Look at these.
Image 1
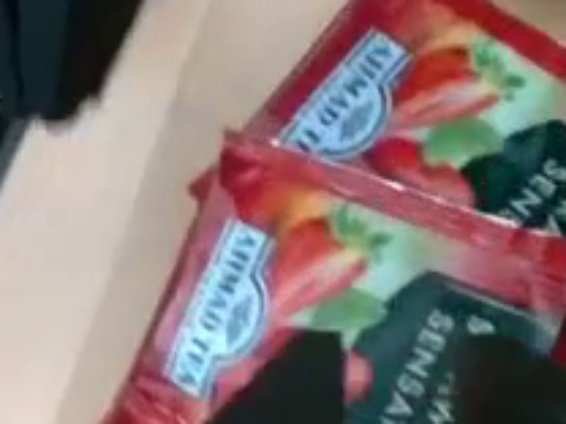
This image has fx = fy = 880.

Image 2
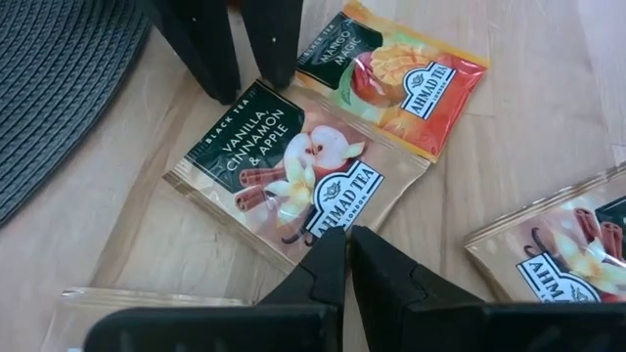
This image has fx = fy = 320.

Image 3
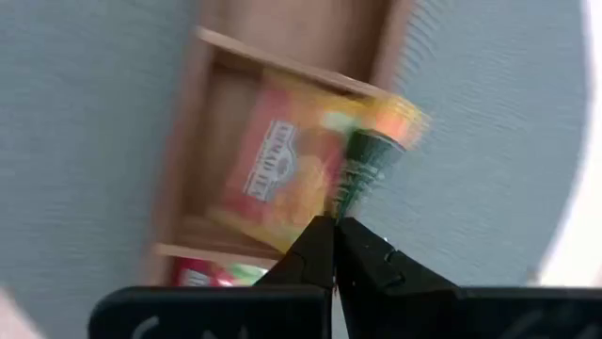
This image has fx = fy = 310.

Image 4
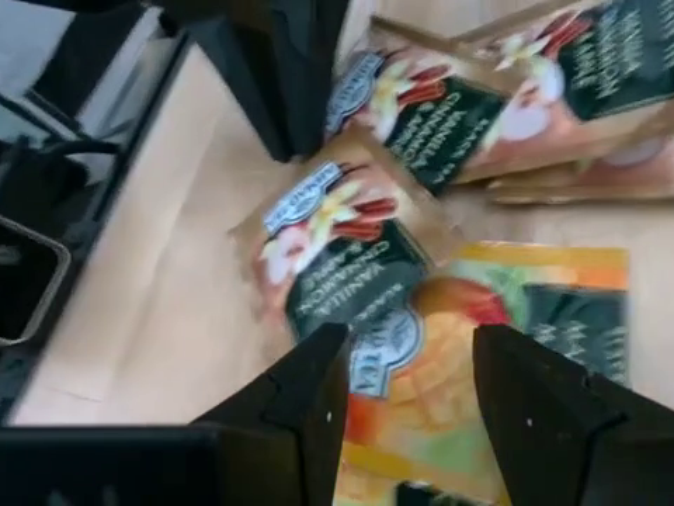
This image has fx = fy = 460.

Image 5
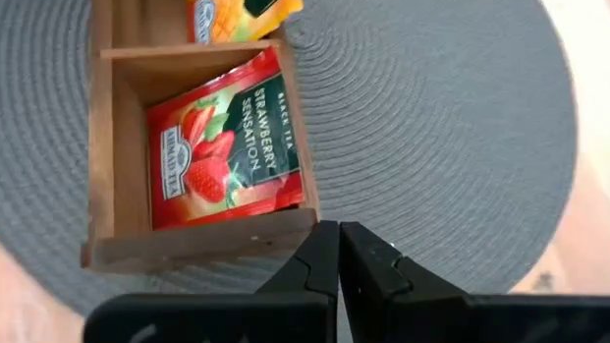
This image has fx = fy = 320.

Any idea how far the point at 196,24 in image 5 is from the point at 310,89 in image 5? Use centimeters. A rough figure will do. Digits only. 7
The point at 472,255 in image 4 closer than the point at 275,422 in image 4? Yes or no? No.
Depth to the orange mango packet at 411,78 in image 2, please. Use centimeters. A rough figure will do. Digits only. 13
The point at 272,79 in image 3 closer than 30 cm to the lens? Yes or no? Yes.
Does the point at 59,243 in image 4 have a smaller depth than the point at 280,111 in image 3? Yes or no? No.
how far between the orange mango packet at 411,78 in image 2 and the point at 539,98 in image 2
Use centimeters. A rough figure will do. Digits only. 5
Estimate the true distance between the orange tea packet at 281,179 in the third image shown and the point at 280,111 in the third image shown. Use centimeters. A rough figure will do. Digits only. 3
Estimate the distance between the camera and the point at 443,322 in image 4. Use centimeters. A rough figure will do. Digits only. 12
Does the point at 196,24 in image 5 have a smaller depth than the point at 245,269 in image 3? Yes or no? No.
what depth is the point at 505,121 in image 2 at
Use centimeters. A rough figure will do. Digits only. 12
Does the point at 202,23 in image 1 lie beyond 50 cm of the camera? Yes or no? No.
